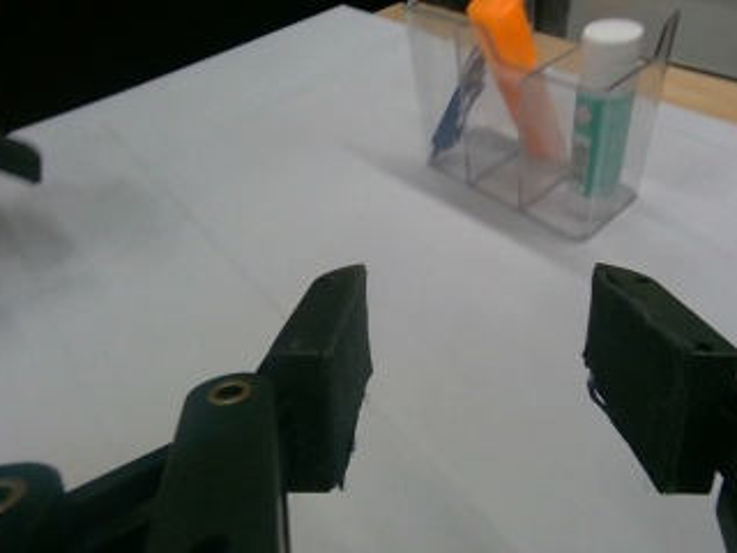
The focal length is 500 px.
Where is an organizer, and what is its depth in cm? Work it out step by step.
Pixel: (498, 146)
Endpoints: (540, 222), (542, 35)
Span in the image = sqrt((542 - 540)**2 + (222 - 35)**2) = 187 px
Real span ~ 10.4 cm
Distance from the camera = focal length * real span / span in the image = 500 * 10.4 / 187 = 27.8 cm
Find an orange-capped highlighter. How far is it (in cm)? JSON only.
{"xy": [507, 44], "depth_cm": 23.8}
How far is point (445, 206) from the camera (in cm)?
30.3
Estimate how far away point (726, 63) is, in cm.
146.6
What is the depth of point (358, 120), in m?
0.389
